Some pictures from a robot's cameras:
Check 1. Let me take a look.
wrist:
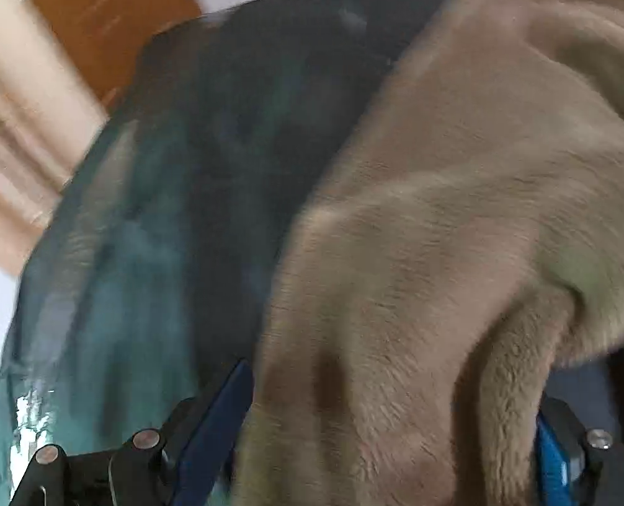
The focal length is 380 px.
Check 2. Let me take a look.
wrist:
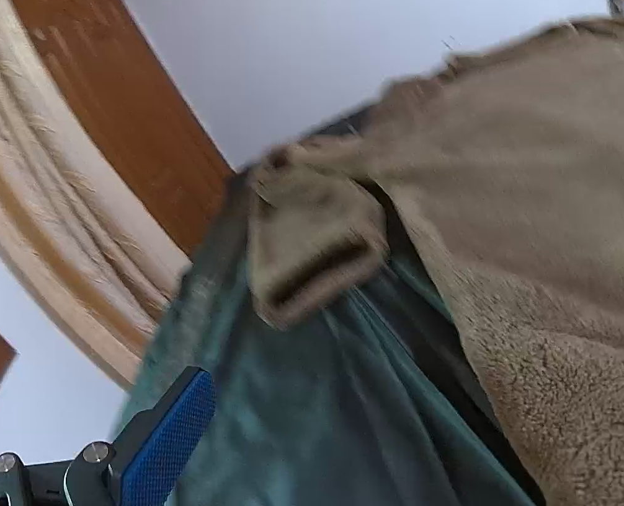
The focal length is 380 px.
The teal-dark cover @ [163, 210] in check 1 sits 20cm from the camera.
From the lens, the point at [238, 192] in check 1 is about 18cm away.
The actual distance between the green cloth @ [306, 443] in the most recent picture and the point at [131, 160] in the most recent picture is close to 146cm.
